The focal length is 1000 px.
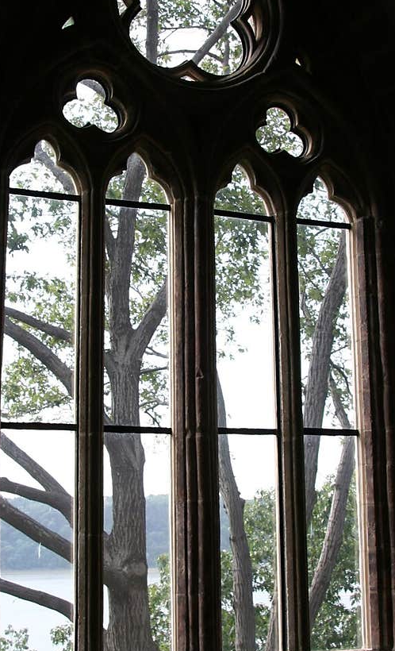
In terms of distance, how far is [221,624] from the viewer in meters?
3.93

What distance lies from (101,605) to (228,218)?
5.67ft

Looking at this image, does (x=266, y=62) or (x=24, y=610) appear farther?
(x=266, y=62)

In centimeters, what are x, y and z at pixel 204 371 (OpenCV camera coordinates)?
(3, 19, 405)

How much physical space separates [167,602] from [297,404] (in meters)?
0.98

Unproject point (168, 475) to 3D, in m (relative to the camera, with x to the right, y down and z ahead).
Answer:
(-0.12, 0.60, 4.00)

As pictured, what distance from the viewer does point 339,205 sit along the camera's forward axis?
15.1ft

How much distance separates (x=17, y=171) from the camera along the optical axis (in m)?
4.09

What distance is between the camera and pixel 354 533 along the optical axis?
4269 mm

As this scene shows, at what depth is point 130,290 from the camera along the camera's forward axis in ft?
13.5

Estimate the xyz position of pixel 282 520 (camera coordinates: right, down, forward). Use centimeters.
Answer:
(35, 81, 412)

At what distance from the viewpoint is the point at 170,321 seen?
13.5 feet

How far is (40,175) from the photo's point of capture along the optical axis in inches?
162

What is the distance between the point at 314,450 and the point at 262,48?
1.81 meters

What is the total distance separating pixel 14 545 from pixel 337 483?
1.42m

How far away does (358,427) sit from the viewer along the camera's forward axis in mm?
4374

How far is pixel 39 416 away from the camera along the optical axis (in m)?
3.87

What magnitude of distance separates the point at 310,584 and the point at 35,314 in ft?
5.21

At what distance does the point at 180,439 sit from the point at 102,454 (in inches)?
12.9

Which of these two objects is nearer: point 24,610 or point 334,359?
point 24,610
